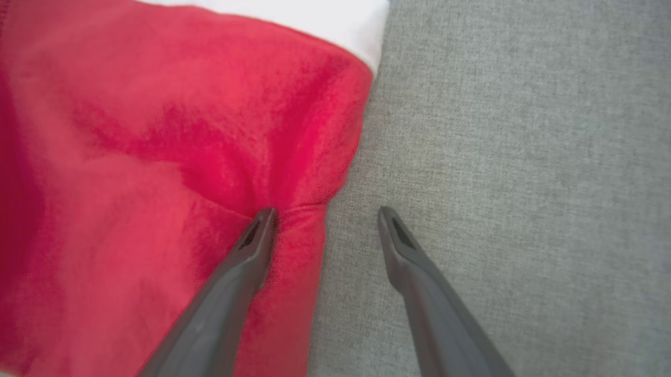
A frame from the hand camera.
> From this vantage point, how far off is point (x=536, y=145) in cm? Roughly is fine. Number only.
9
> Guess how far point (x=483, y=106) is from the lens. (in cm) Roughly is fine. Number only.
10
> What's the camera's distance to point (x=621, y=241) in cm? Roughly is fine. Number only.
9
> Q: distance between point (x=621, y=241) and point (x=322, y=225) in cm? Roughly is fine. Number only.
11
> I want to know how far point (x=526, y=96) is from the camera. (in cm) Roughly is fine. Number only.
10
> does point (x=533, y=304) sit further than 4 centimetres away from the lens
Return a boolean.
true
